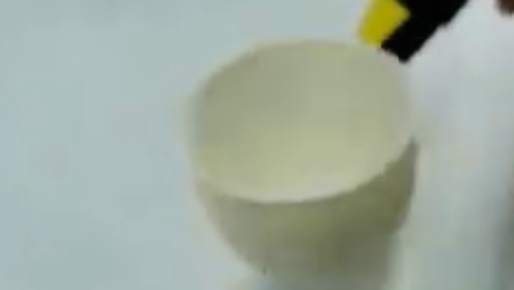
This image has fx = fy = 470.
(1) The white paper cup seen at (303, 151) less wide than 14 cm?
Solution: yes
